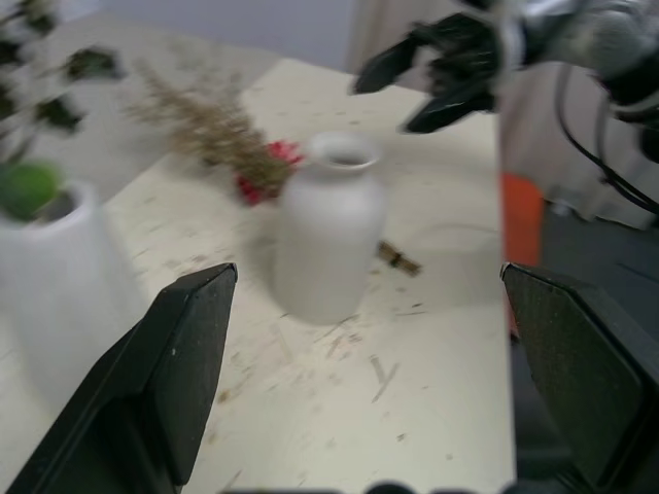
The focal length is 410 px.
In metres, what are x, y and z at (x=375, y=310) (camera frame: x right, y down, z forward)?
(0.038, 0.051, 0.338)

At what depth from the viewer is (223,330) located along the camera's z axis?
94 millimetres

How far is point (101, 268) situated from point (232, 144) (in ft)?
0.728

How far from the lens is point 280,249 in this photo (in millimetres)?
292

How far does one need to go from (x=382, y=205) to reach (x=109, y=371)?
22.2 centimetres

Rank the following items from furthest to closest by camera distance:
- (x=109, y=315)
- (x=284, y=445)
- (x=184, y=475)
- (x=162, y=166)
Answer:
(x=162, y=166), (x=284, y=445), (x=109, y=315), (x=184, y=475)

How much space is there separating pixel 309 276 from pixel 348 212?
2.26 inches

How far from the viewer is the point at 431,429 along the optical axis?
0.885 feet

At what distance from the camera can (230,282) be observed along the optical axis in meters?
0.097

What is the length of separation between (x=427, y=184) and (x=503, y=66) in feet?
0.677

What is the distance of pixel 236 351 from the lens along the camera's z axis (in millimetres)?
294

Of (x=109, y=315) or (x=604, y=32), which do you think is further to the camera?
(x=604, y=32)

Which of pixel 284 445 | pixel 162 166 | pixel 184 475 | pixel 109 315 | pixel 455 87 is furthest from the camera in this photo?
pixel 162 166

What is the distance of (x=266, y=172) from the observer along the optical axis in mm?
386

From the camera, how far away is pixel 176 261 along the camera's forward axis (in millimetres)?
347

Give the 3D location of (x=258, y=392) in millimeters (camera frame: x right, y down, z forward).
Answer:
(-48, 97, 274)

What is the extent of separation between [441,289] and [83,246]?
28.5 cm

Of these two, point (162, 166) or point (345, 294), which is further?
point (162, 166)

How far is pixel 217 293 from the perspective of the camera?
0.088 m

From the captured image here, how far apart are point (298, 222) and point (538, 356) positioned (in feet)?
0.622

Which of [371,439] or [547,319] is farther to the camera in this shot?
[371,439]

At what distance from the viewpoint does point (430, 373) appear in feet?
0.988

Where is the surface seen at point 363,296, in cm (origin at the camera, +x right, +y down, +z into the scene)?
(2.9, 4.1, 34.7)
